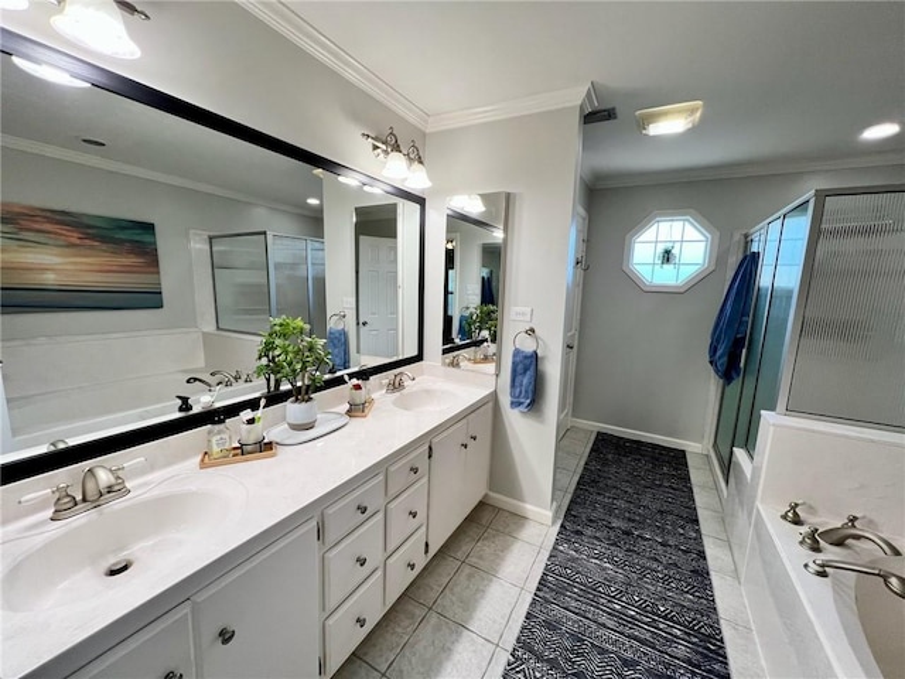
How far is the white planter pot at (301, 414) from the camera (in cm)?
147.0
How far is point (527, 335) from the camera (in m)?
2.098
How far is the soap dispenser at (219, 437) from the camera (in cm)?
125.4
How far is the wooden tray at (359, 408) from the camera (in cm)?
171.3
